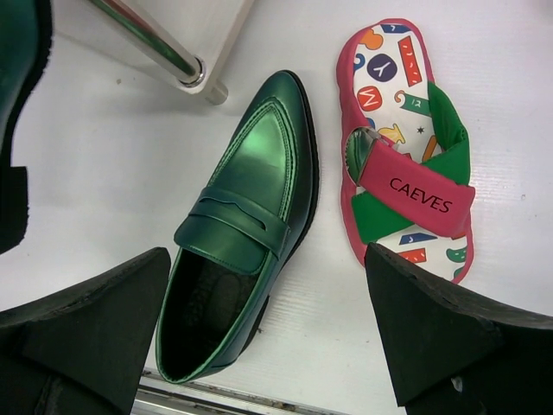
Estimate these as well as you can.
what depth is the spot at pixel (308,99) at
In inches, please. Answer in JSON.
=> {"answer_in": 14.1}
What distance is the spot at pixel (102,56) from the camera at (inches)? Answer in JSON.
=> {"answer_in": 16.3}
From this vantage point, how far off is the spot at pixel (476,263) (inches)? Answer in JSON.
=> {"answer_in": 12.7}
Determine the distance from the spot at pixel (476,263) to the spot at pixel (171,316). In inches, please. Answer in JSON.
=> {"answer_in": 11.4}
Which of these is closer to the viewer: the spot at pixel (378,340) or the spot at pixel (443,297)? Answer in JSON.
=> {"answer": "spot at pixel (443,297)"}
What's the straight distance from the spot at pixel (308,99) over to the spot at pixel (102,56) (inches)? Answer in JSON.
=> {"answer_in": 10.4}
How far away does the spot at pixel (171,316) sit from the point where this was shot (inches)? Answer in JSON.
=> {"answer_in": 12.1}
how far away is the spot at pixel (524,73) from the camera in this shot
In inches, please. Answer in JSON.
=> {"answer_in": 12.4}
